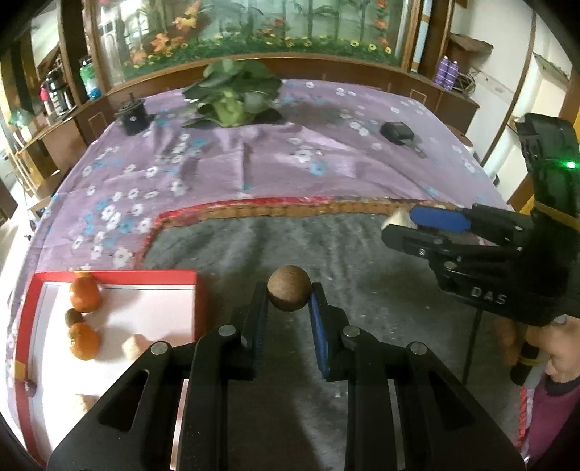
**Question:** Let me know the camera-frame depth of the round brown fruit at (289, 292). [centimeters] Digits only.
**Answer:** 10.5

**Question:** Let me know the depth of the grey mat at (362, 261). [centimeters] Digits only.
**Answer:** 19.3

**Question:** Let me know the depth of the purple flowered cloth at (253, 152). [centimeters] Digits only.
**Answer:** 28.5

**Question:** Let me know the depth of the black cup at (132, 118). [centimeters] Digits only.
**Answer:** 31.9

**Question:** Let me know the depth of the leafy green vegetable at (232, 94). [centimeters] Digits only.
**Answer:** 28.0

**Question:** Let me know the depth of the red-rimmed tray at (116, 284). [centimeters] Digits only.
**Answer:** 16.0

